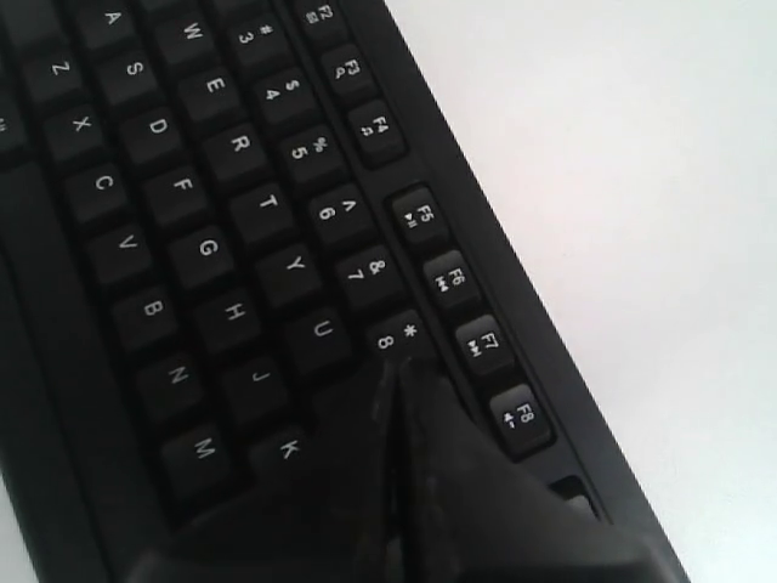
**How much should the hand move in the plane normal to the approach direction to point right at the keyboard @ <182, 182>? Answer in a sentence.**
Shift 5.7 centimetres left and 3.8 centimetres up.

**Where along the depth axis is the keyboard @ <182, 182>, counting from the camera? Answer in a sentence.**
Its depth is about 16.5 centimetres.

